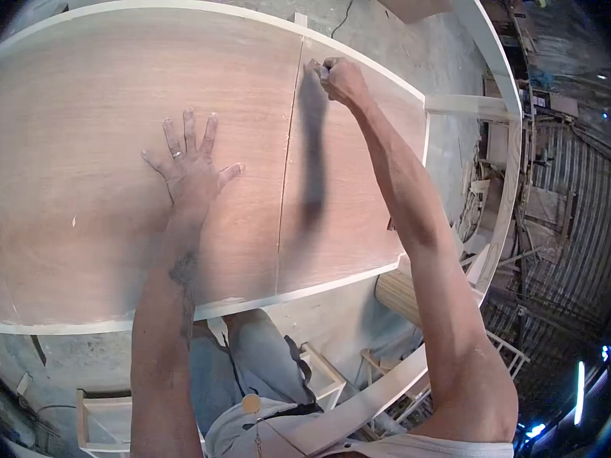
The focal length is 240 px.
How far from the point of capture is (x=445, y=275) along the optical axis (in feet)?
0.69

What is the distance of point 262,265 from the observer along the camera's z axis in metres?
0.48

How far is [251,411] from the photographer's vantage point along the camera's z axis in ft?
1.14

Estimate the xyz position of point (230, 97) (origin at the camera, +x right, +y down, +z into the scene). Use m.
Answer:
(-0.132, -0.234, 0.353)

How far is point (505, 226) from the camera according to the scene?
524mm

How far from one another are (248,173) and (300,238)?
0.620ft

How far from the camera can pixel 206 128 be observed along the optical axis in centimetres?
32.2

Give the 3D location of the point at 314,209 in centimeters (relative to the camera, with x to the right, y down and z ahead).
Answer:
(1.9, -4.2, 51.7)

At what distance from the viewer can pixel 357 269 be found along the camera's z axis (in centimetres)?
65.9

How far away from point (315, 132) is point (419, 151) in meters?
0.44

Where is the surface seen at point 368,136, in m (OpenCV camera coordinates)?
(0.091, -0.134, 0.312)

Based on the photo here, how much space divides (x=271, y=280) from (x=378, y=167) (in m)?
0.33

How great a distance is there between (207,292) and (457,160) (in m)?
2.71

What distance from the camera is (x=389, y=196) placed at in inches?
11.68

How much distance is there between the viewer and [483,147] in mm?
2329

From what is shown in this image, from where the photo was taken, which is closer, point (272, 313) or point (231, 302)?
point (231, 302)

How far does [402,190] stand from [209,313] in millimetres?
422

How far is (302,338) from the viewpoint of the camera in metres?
1.55

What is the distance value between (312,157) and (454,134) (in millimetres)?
2402
